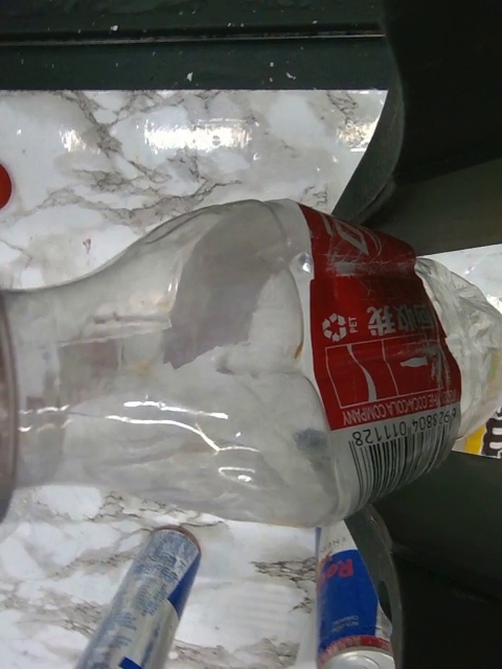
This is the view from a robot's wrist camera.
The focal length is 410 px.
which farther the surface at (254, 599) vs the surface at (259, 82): The surface at (254, 599)
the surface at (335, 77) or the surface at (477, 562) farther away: The surface at (335, 77)
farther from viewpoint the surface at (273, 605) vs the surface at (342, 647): The surface at (273, 605)
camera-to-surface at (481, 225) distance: 3.6 inches
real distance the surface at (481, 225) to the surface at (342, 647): 8.6 inches
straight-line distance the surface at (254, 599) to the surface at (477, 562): 14.3 inches
